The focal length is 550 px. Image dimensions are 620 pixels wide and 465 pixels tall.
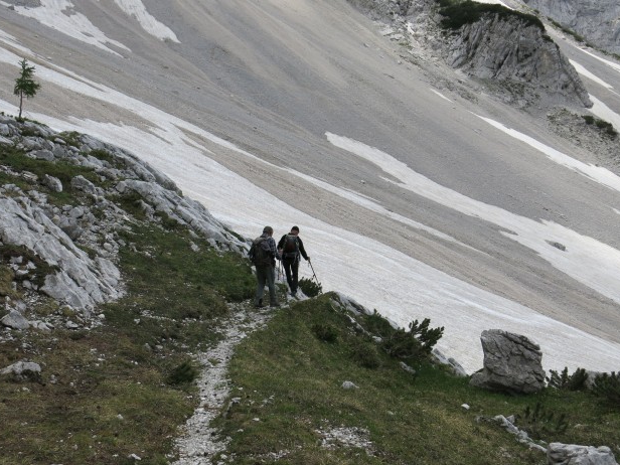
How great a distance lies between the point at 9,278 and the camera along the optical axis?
12.7 meters

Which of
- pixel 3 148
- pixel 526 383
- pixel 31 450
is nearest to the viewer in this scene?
pixel 31 450

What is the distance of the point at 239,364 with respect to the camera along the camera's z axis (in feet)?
45.2

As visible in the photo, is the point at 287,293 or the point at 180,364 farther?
the point at 287,293

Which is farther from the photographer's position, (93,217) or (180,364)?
(93,217)

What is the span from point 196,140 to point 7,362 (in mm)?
44805

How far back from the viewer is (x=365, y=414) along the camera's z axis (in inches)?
463

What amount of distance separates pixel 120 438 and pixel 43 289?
571 cm

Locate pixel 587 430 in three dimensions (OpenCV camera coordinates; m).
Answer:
(6.62, 4.72, 13.22)

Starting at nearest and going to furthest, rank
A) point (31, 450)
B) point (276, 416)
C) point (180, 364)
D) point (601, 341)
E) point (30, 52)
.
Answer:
point (31, 450) → point (276, 416) → point (180, 364) → point (601, 341) → point (30, 52)

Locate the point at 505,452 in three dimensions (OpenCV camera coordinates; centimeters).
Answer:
(404, 453, 1143)

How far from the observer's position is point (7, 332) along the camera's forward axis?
1150 cm

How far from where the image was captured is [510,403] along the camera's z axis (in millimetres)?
15958

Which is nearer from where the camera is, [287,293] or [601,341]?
[287,293]

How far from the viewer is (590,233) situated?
231 ft

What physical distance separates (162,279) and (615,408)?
45.3ft

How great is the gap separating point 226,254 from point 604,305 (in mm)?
39799

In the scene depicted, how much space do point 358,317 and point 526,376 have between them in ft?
20.8

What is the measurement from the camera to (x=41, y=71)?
56.5m

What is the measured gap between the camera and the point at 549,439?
500 inches

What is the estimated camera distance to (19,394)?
32.0 feet

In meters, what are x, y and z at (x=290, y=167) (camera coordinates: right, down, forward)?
(-2.03, -6.70, 57.25)

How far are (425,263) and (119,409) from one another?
34413 millimetres
